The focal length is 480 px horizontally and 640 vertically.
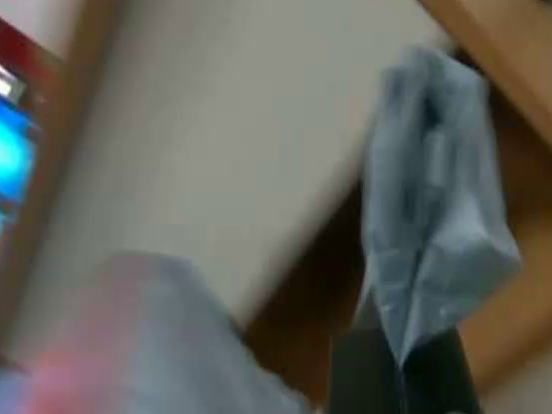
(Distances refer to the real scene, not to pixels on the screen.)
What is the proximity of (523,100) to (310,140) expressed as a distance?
13.5 cm

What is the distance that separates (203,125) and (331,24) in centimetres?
9.1

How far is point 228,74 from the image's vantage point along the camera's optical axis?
0.29 m

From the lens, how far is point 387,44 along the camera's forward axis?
0.914 ft

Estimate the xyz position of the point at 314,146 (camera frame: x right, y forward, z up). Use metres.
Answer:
(0.026, 0.318, 0.029)

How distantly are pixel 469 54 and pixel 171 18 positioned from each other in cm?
16.6

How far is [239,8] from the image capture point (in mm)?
268

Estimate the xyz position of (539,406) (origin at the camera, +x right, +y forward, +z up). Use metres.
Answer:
(0.263, 0.439, -0.149)

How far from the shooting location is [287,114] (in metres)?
0.30

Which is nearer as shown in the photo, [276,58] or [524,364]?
[276,58]

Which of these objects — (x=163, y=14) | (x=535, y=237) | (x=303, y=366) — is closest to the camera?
(x=163, y=14)

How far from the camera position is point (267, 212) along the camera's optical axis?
34.7 cm

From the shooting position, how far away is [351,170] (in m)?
0.33

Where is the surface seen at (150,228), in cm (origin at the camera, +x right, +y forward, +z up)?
(-8.5, 35.2, -1.2)

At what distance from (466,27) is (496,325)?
10.61 inches

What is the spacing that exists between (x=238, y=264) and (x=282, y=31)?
147 millimetres

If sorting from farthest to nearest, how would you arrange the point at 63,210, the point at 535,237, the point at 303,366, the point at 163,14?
the point at 303,366, the point at 535,237, the point at 63,210, the point at 163,14

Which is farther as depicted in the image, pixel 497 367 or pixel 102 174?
pixel 497 367

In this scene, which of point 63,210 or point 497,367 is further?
point 497,367

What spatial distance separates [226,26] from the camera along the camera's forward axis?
0.898 ft

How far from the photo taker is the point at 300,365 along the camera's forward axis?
60.7 centimetres

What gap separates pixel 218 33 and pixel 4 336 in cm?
26.9

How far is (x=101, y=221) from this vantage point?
0.35 metres
